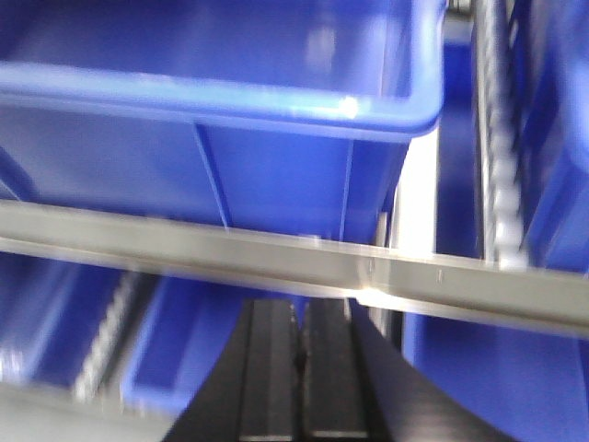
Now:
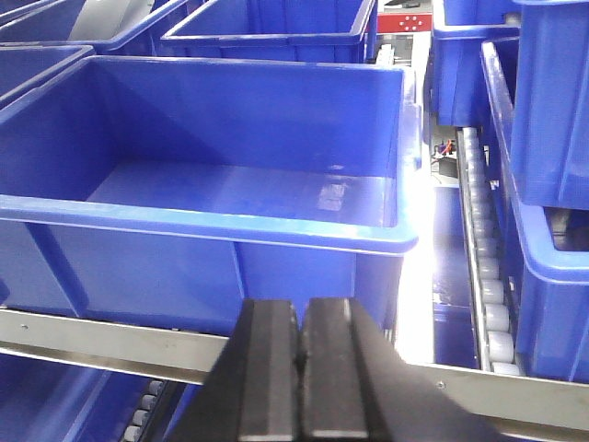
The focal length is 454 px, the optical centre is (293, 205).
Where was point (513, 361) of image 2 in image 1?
[520, 245]
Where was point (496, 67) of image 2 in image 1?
out of view
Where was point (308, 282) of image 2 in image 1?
[293, 165]
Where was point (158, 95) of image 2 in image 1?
out of view
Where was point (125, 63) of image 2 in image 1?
out of view
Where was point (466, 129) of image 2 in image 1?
out of view
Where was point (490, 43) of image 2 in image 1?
out of view
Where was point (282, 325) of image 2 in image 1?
on the gripper
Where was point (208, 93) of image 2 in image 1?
out of view
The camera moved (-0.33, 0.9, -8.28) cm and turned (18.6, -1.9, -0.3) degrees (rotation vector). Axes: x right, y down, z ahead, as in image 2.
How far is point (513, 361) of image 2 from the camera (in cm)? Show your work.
Match in image 1: (520, 245)
Lens distortion: small
Corrected for the turn = (520, 245) rotated by (-18.6, 1.9, 0.3) degrees = (560, 407)
Shift in x = 560 − 513 = 47 px
Pixels from centre = 560 − 293 = 267 px
Depth = (focal length × move right − pixels from centre × move ahead) / shift = (454 × (-0.33) − 267 × (-8.28)) / 47 = (-149.82 − (-2210.76)) / 47 = 2060.94 / 47 = 43.8 cm
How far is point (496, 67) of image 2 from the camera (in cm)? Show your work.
Match in image 1: out of view, so can't triangulate
Estimated depth ≈ 58.4 cm
